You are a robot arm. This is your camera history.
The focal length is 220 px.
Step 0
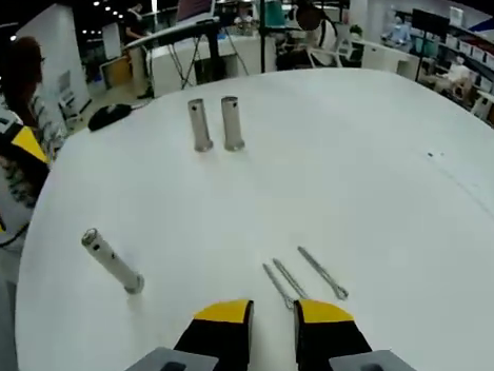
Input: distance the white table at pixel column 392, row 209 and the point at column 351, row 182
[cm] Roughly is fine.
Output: 5
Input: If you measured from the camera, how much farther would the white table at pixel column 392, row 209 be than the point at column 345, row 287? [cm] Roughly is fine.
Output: 5
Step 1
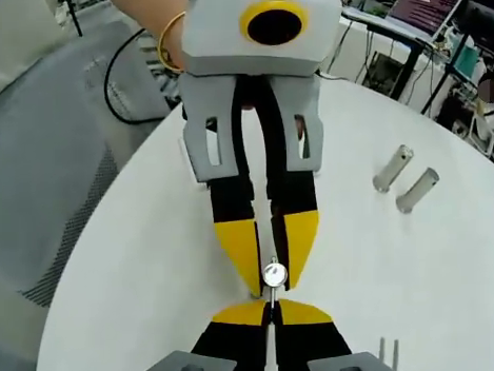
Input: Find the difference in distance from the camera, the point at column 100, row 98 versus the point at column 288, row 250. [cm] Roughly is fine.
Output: 11
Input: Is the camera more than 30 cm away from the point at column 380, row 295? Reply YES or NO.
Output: NO
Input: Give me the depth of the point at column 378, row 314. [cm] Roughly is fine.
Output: 15
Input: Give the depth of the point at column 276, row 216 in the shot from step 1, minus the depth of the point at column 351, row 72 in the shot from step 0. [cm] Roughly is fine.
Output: -50
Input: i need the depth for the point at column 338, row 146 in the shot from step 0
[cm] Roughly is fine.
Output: 26
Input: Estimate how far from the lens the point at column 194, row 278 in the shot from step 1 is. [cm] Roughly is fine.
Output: 16
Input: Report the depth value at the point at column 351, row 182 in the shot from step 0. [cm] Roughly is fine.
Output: 21
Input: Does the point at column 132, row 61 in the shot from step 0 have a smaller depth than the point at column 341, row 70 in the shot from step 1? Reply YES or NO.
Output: NO
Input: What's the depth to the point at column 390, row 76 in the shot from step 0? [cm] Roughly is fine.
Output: 65
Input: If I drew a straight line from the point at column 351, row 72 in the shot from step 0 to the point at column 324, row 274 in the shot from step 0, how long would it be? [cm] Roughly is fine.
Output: 71
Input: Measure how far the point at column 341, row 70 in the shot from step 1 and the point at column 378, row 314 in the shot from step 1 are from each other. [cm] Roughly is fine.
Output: 204
